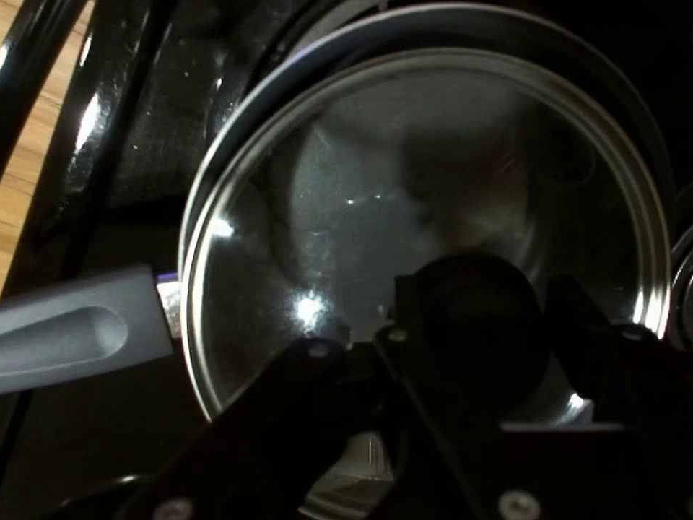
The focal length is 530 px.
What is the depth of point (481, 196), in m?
0.194
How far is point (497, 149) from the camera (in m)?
0.189
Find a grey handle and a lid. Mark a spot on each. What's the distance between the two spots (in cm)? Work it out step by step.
Grey handle: at (79, 329), depth ≈ 19.3 cm
Lid: at (444, 152), depth ≈ 18.9 cm
Gap in the image plane ≈ 14.7 cm
Depth gap = 19.3 - 18.9 = 0.4 cm
Straight-line distance = √(gap in the image plane² + depth gap²) = √(14.7² + 0.4²) = 14.7 cm
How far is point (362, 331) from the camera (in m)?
0.202
